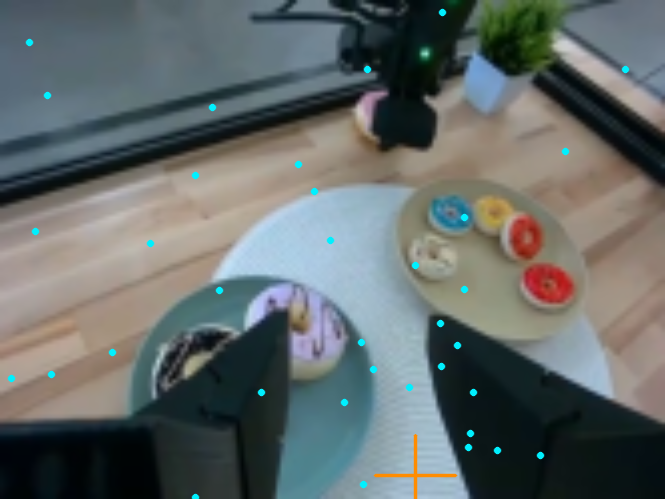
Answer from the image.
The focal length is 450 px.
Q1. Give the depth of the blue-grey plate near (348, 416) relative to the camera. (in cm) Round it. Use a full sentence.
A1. From the look of it, the blue-grey plate near (348, 416) is 35 cm from the camera.

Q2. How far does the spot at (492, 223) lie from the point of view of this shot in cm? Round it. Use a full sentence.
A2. From the look of it, the spot at (492, 223) is 47 cm from the camera.

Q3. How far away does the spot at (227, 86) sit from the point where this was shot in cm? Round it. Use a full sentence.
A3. From where the picture was taken, the spot at (227, 86) is about 154 cm away.

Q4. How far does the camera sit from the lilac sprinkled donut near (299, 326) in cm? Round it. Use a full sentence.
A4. The distance from the camera to the lilac sprinkled donut near (299, 326) comes out to 34 cm.

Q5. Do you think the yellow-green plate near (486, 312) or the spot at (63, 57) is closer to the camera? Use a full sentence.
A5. Between the yellow-green plate near (486, 312) and the spot at (63, 57), the one closer to the camera is the yellow-green plate near (486, 312).

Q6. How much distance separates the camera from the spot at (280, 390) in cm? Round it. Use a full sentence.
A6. The distance between the lens and the spot at (280, 390) is 9 cm.

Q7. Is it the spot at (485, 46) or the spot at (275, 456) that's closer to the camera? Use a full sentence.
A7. Measured from the camera, the closer of the spot at (485, 46) and the spot at (275, 456) is the spot at (275, 456).

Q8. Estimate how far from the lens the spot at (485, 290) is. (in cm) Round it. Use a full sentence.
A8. Measured from the camera, the spot at (485, 290) is 45 cm away.

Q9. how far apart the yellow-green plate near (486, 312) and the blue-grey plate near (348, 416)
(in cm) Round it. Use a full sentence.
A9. The Euclidean distance from the yellow-green plate near (486, 312) to the blue-grey plate near (348, 416) measures 17 cm.

